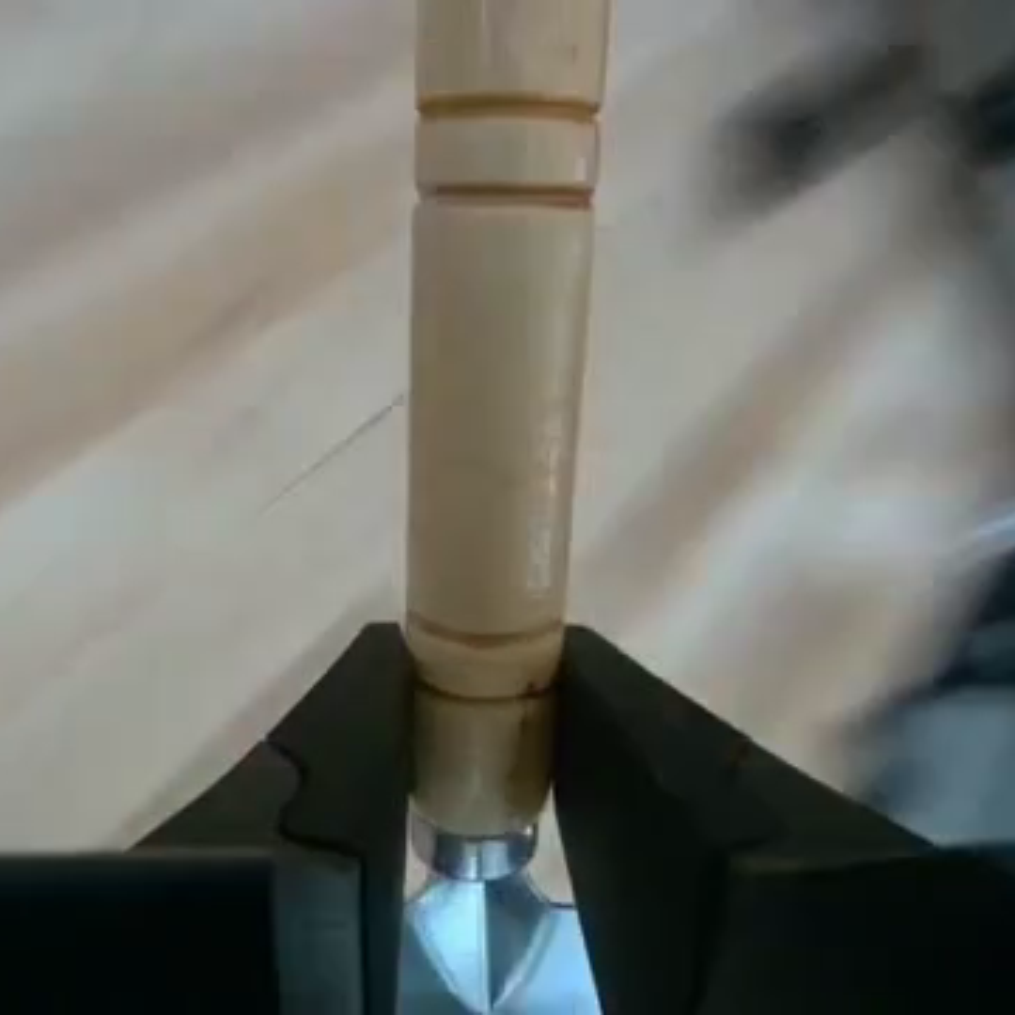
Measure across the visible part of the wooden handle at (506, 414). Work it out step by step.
Actual size ≈ 1.5 cm
Opposite edges: (410, 408), (576, 420)
Size in pixels = sqrt((576 - 410)^2 + (420 - 408)^2) = 166 px
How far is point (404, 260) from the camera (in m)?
0.345
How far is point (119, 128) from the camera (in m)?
0.286
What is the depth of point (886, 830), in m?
0.061
